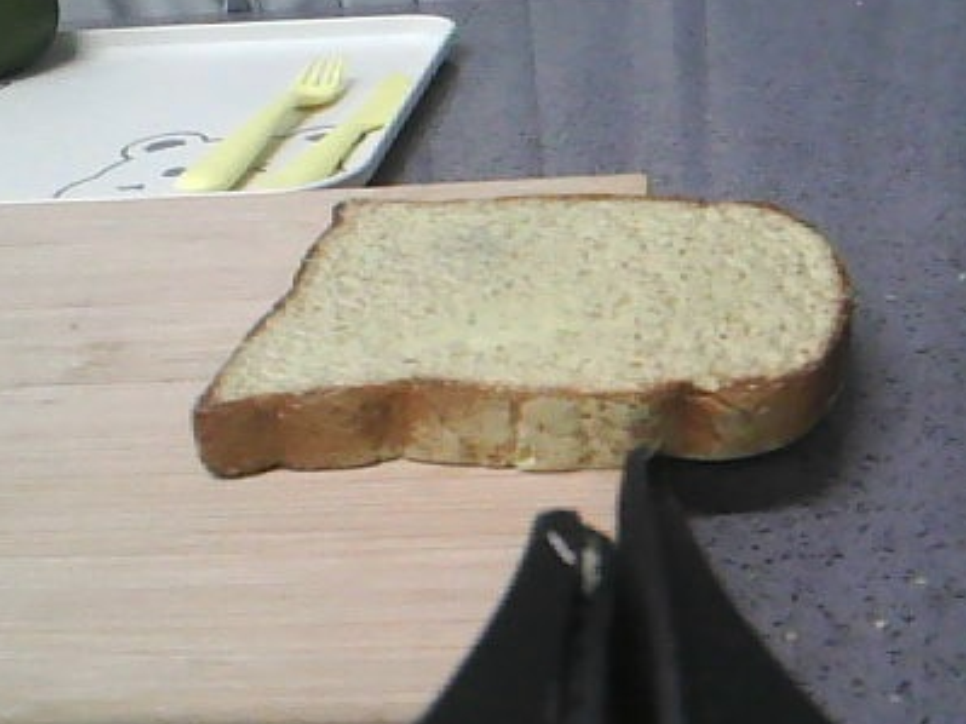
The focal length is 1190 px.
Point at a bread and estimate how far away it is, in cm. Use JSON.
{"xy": [507, 332], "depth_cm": 27.4}
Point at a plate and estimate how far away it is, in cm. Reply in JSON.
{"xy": [119, 105], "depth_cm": 58.2}
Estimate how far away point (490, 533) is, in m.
0.237
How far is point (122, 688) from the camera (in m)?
0.206
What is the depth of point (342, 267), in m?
0.313
